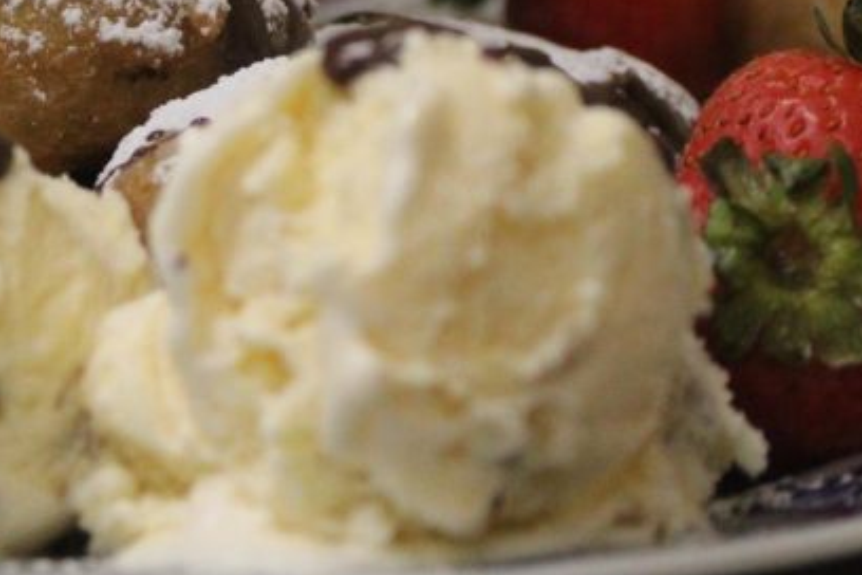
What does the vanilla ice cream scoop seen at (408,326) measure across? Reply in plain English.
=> The width of the vanilla ice cream scoop seen at (408,326) is 6.5 cm.
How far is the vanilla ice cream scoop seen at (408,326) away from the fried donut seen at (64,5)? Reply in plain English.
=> Going straight from the vanilla ice cream scoop seen at (408,326) to the fried donut seen at (64,5) covers 12.5 cm.
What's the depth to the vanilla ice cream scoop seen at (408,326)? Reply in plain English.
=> The distance from the camera to the vanilla ice cream scoop seen at (408,326) is 46.4 cm.
